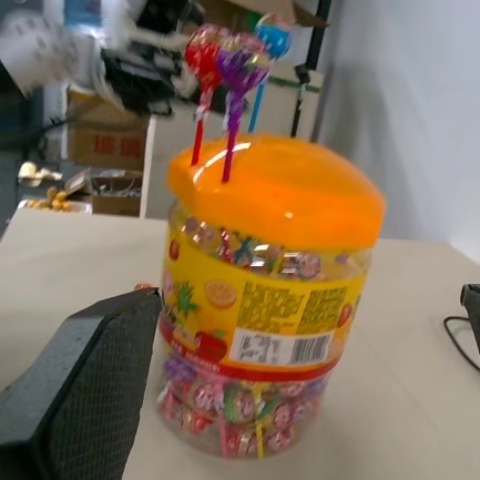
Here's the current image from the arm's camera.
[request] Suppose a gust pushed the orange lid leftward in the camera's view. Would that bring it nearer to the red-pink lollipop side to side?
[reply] yes
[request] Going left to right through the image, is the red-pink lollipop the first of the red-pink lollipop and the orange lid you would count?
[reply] yes
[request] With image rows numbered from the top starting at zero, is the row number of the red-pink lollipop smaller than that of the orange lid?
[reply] yes
